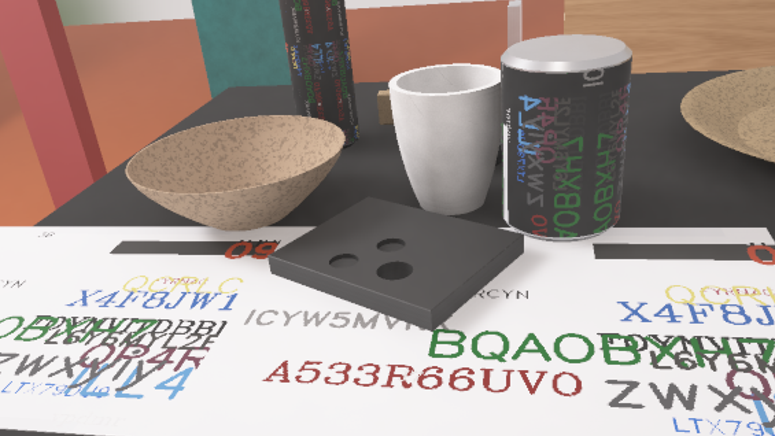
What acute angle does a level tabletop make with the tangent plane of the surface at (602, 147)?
90 deg
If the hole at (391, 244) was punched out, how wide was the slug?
1.8 centimeters
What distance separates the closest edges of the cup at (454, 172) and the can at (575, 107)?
0.5 centimeters
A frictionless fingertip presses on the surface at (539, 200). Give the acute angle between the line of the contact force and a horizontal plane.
0 deg
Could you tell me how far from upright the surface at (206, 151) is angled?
41 deg
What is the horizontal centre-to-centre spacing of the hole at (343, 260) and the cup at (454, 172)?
12.3 centimeters
